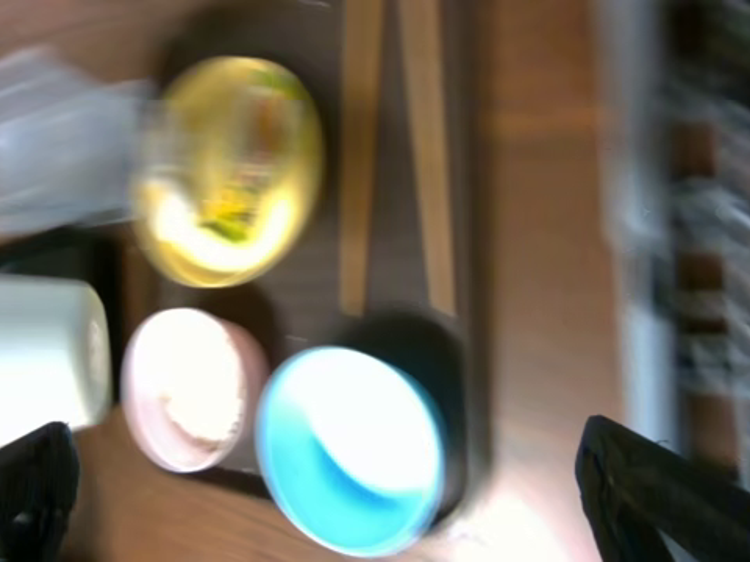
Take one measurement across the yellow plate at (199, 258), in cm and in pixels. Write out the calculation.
Physical size ≈ 18.4 cm
Opposite edges: (204, 287), (253, 58)
Size in pixels = √((253 - 204)² + (287 - 58)²) = 234 px
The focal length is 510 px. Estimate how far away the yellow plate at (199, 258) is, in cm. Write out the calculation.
Depth = focal length · physical size / size in pixels = 510 · 18.4 / 234 = 40.1 cm
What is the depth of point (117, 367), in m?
0.477
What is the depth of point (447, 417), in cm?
31.0
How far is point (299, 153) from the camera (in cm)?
37.6
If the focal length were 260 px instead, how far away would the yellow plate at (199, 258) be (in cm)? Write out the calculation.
Depth = focal length · physical size / size in pixels = 260 · 18.4 / 234 = 20.4 cm
